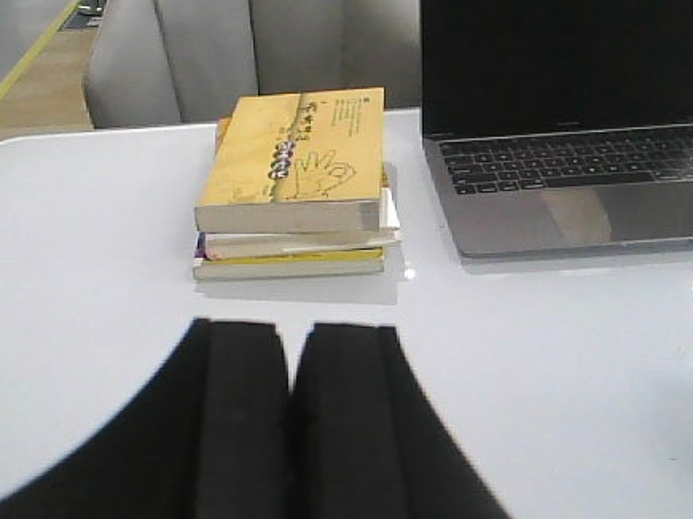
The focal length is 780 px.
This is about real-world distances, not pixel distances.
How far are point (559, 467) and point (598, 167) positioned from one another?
0.349 metres

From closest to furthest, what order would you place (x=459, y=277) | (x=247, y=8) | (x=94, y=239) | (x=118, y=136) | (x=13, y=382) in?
(x=13, y=382) < (x=459, y=277) < (x=94, y=239) < (x=118, y=136) < (x=247, y=8)

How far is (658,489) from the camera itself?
45.7 centimetres

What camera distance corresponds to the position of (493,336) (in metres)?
0.564

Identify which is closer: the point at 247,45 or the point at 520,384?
the point at 520,384

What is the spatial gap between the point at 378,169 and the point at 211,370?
1.742ft

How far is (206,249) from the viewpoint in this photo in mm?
616

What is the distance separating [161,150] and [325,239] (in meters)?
0.288

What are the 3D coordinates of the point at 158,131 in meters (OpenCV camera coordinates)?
(-0.209, -0.143, 0.852)

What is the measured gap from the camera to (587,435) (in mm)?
490

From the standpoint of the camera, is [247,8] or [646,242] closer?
[646,242]

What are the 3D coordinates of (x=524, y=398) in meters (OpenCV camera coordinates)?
(0.113, 0.088, 0.515)

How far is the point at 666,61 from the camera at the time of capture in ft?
2.554

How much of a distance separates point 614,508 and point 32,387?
1.221 feet

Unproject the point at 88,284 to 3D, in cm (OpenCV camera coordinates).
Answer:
(-21.0, 2.0, 62.8)

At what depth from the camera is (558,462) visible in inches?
18.64

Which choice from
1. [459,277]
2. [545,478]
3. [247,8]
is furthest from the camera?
[247,8]

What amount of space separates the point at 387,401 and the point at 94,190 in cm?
70.8

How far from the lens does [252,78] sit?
1.129 metres

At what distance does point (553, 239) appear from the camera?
643mm

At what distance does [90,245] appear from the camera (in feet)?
2.210

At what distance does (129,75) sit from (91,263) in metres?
0.437

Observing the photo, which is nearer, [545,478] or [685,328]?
[545,478]
